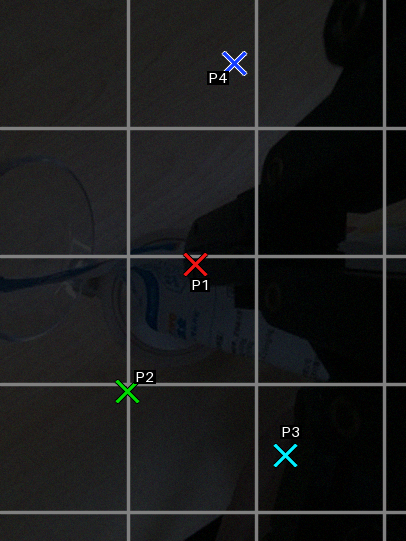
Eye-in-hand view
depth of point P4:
13.3 inches
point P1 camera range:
4.7 inches
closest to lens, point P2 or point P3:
point P3
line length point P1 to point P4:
11.4 inches
